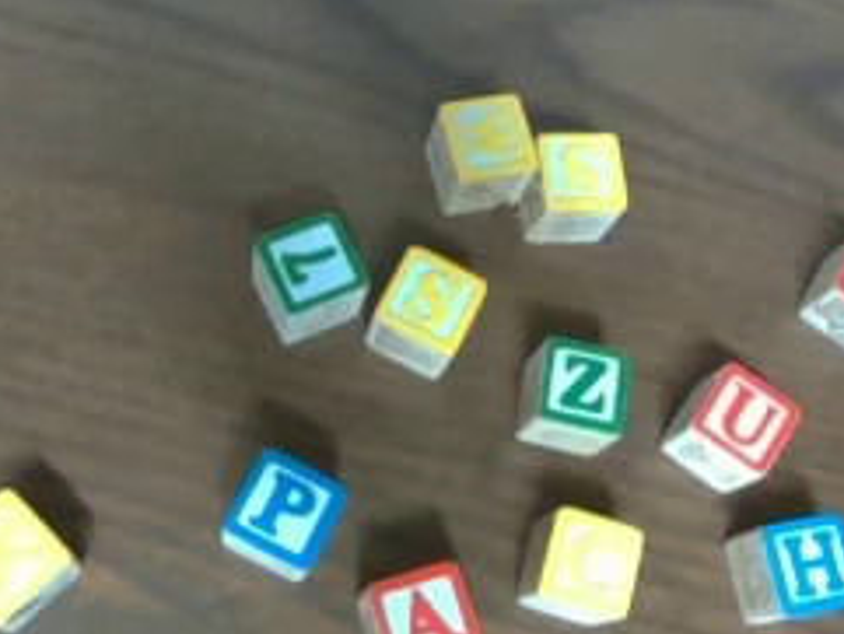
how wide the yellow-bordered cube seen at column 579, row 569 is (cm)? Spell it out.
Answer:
three centimetres
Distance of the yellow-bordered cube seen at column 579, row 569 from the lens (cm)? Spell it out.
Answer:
thirty-six centimetres
